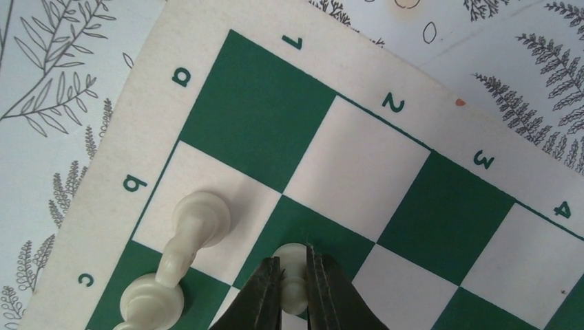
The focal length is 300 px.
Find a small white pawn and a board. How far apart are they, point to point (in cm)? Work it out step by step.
Small white pawn: pixel (153, 298), depth ≈ 9.1 cm
Board: pixel (274, 116), depth ≈ 9.3 cm
Difference across the image ≈ 6.8 cm
Depth difference = 9.3 - 9.1 = 0.2 cm
Distance = sqrt(difference across the image^2 + depth difference^2) = sqrt(6.8^2 + 0.2^2) = 6.8 cm
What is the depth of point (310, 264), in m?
0.087
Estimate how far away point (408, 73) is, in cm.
9.3
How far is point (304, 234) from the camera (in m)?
0.100
